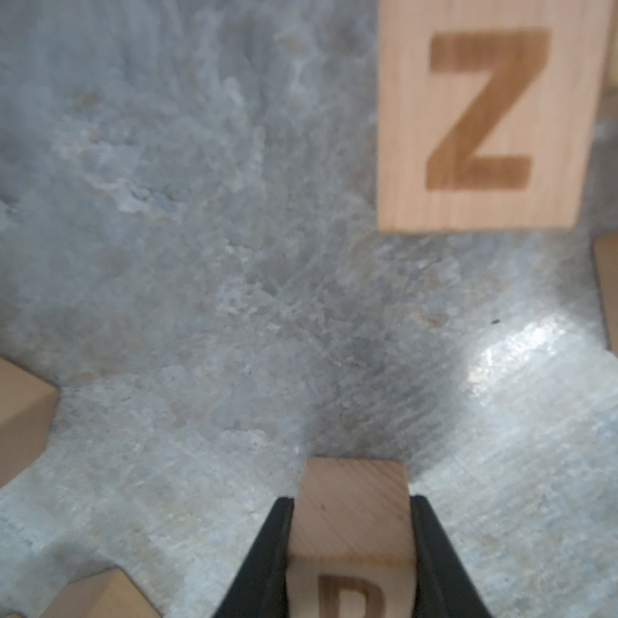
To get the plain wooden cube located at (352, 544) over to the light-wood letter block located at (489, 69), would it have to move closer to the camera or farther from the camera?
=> closer
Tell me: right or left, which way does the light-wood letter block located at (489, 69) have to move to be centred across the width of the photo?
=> left
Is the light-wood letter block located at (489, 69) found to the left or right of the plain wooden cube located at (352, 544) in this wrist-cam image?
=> right
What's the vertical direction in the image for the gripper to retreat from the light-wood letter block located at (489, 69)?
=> down
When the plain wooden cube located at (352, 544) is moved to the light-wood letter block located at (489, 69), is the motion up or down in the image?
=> up
